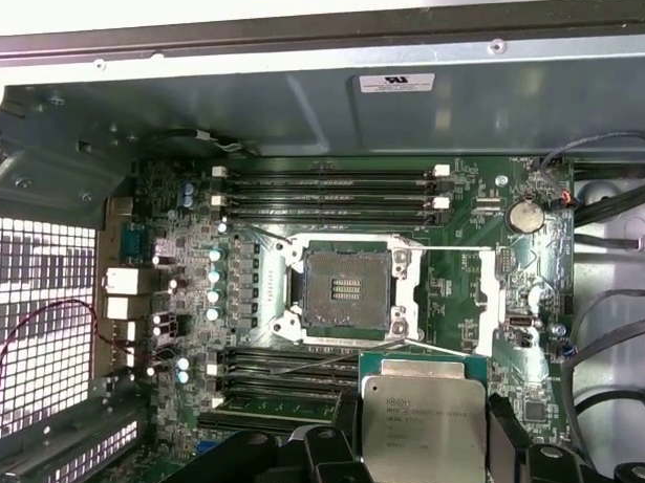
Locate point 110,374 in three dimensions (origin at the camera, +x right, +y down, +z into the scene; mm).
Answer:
(-122, 77, 236)

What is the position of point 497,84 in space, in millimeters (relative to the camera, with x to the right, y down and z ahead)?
(59, -53, 141)

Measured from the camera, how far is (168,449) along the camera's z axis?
0.239 m

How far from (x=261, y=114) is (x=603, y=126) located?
146 millimetres

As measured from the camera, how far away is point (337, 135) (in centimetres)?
20.5

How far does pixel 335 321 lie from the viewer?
9.09 inches

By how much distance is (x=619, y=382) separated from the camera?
222 millimetres

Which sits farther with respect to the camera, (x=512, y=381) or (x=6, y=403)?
(x=512, y=381)

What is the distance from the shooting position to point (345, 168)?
0.237m

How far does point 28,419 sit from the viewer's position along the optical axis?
0.183m

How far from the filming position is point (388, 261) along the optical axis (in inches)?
8.94

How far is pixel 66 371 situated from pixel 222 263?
96 millimetres

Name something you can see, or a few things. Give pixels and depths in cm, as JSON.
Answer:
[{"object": "cpu", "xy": [422, 425], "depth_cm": 14.5}, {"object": "motherboard", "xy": [477, 228], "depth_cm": 22.3}]

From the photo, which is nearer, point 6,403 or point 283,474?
point 283,474

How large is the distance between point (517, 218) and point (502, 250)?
0.018 metres

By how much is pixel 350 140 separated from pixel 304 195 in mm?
44

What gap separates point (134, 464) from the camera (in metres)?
0.219

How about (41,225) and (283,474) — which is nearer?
(283,474)
